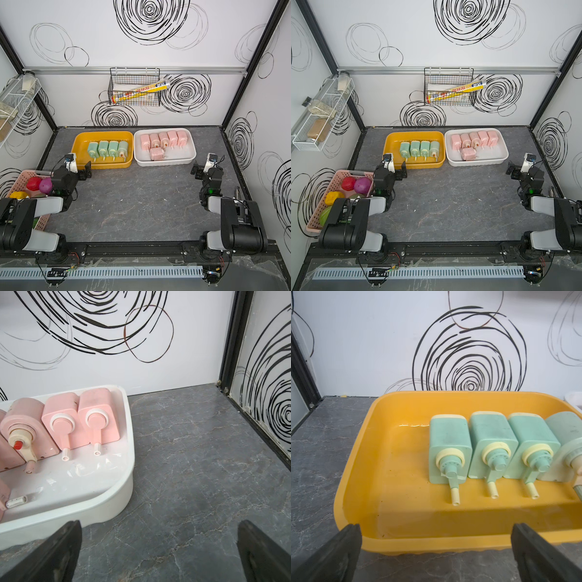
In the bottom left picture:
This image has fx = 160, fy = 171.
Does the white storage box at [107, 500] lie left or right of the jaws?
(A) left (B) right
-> A
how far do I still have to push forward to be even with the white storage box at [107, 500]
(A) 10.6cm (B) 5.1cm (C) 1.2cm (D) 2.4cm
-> B
